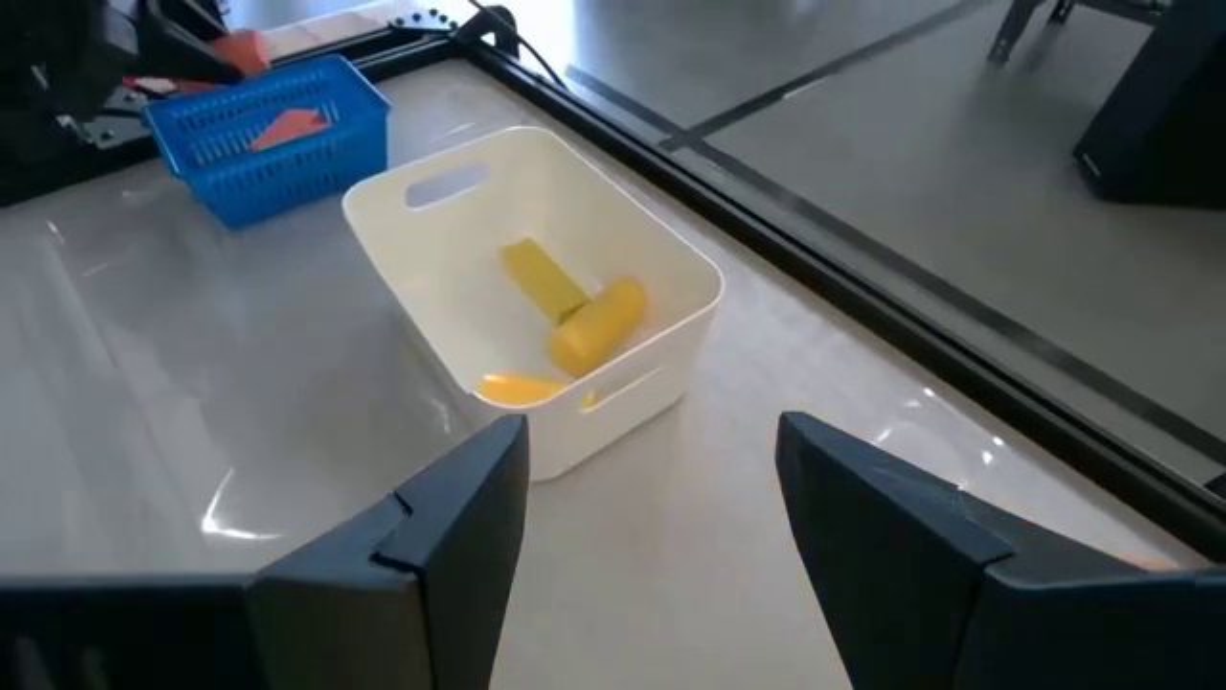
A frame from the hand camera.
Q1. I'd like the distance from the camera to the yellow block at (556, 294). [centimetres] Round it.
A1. ~39 cm

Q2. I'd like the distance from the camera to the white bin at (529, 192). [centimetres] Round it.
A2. ~42 cm

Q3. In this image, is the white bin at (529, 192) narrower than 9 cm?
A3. no

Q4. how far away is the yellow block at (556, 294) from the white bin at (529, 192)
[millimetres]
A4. ~76 mm

